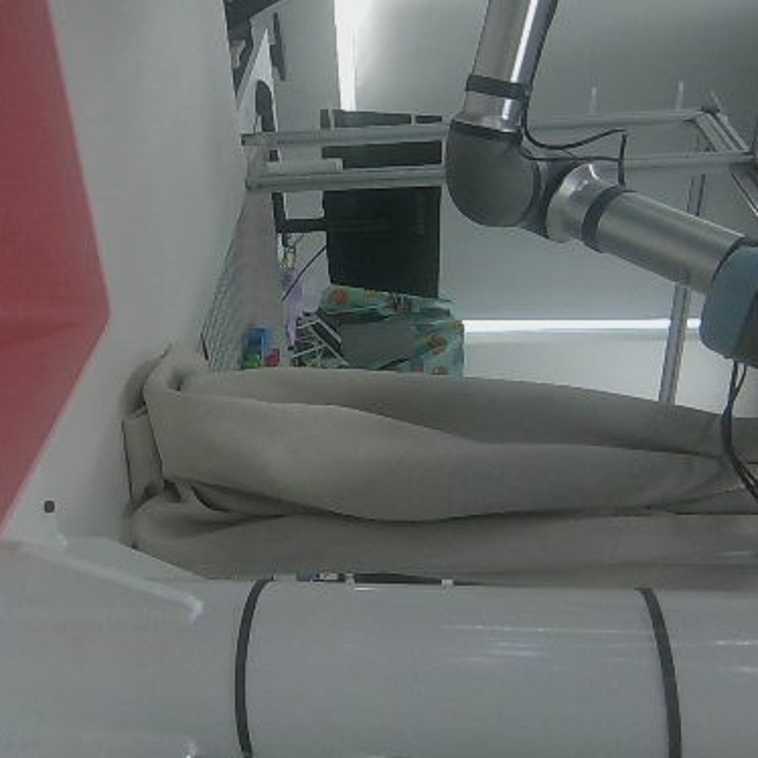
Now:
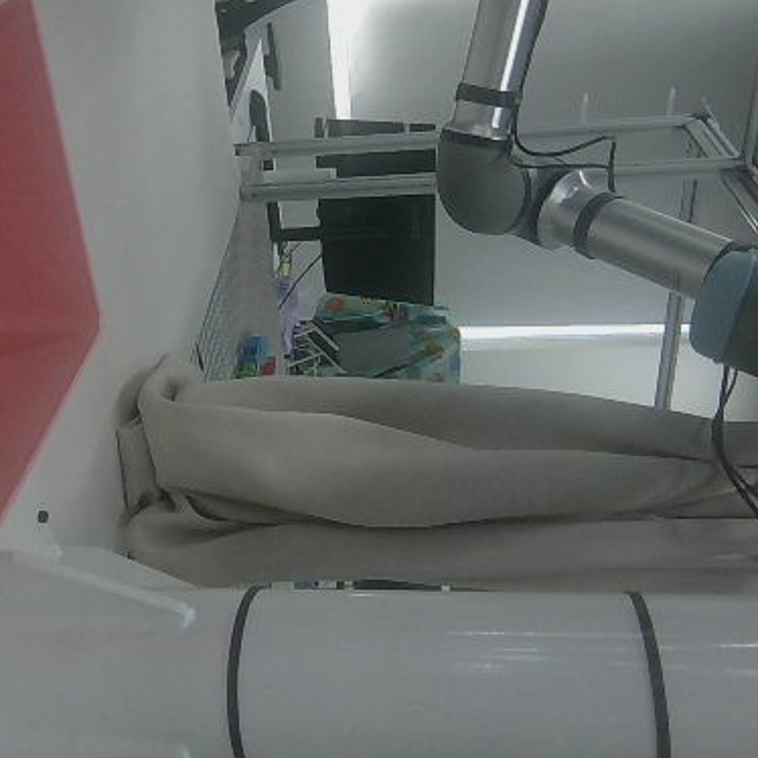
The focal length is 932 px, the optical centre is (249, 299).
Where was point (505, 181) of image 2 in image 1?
[515, 173]
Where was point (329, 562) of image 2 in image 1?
[332, 555]
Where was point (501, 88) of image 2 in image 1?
[512, 79]
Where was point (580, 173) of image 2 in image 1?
[590, 166]
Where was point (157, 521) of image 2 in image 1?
[162, 512]
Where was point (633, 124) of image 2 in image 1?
[642, 118]
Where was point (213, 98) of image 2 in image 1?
[220, 88]
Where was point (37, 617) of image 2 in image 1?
[44, 607]
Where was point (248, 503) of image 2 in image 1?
[253, 495]
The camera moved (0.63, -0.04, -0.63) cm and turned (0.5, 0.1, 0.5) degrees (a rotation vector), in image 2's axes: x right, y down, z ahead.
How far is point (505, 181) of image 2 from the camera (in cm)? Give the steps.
Same point in image 1: (515, 173)
Lens distortion: small
Without the rotation = (515, 173) rotated by (-0.5, -0.1, -0.5) degrees = (512, 179)
Shift in x = 512 - 505 = 7 px, too small to triangulate
Depth by eye: about 122.5 cm
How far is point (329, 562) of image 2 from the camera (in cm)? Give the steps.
Same point in image 1: (332, 555)
Lens distortion: small
Without the rotation = (332, 555) rotated by (-0.5, -0.1, -0.5) degrees = (333, 563)
Shift in x = 333 - 329 = 4 px, too small to triangulate
Depth by eye: about 98.3 cm
